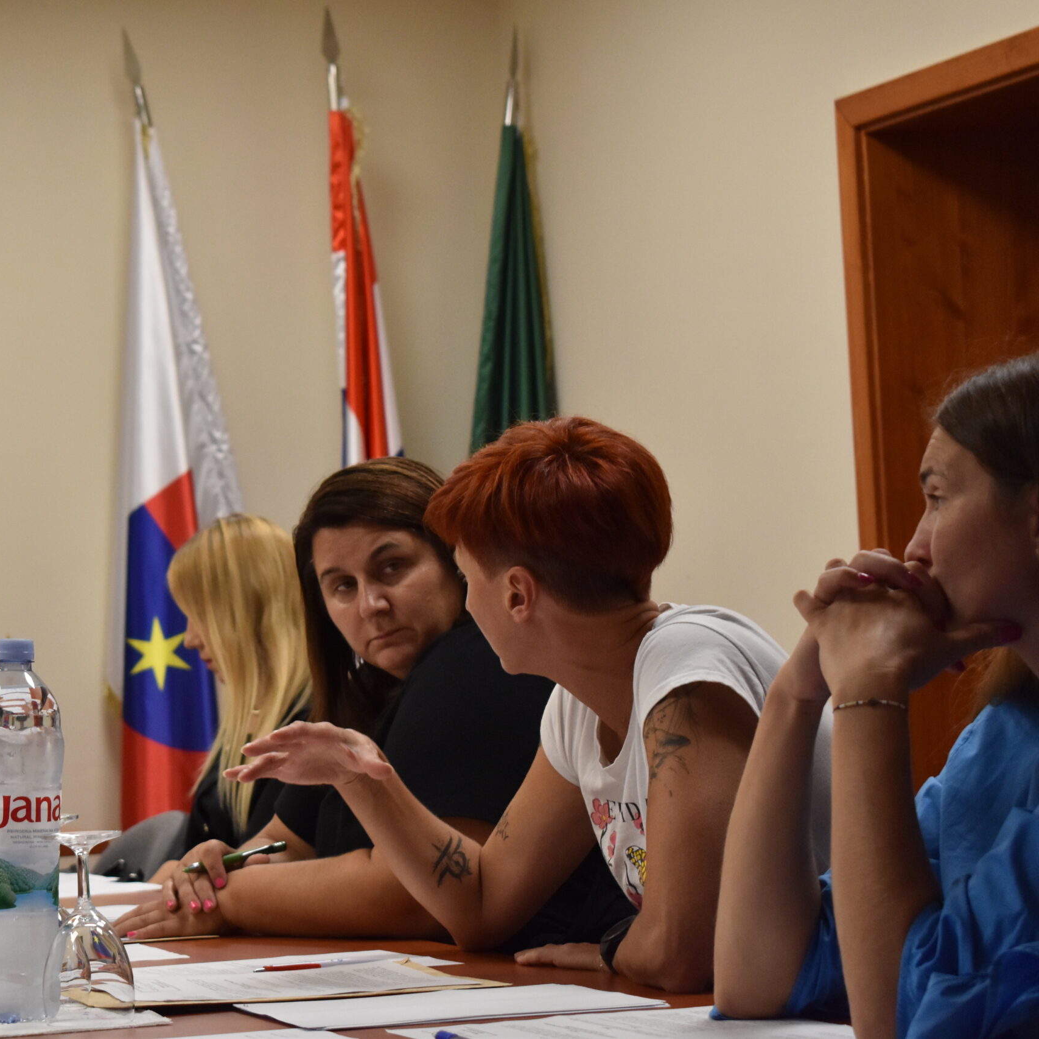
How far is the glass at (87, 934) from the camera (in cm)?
291.7
